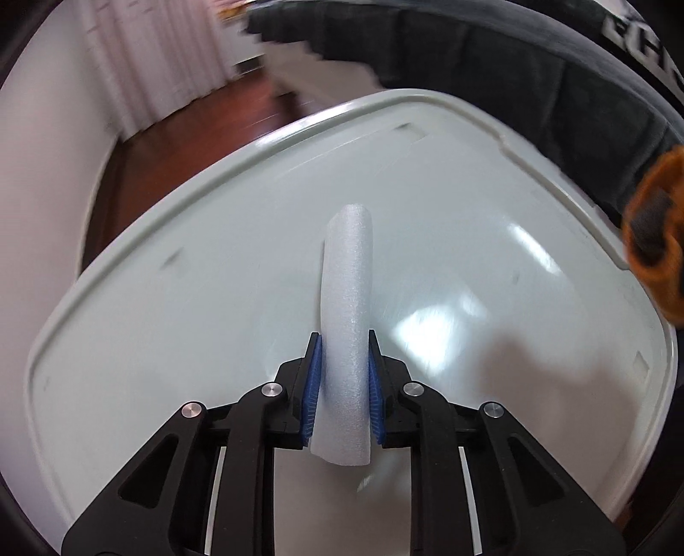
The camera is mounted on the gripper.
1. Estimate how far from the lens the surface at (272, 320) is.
Approx. 141 millimetres.
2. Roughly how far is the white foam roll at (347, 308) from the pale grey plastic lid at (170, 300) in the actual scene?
Approx. 126 millimetres.
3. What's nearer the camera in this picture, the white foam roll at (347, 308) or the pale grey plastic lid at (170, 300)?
The white foam roll.
